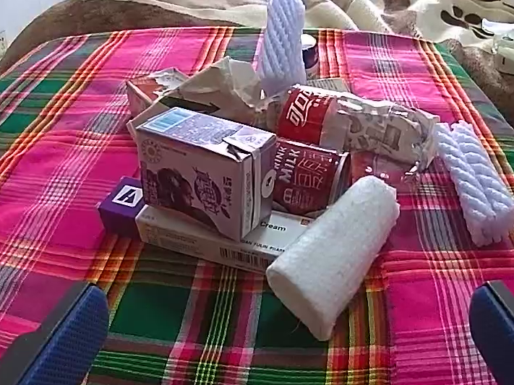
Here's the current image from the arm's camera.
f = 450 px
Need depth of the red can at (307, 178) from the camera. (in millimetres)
Somewhere near 254 mm.

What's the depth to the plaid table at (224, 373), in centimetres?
That's 19 cm.

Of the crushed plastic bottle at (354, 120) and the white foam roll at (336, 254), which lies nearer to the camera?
The white foam roll is closer.

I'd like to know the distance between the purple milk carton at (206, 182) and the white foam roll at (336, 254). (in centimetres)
My estimate is 7 cm.

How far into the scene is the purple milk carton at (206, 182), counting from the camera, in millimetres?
Around 222 mm.

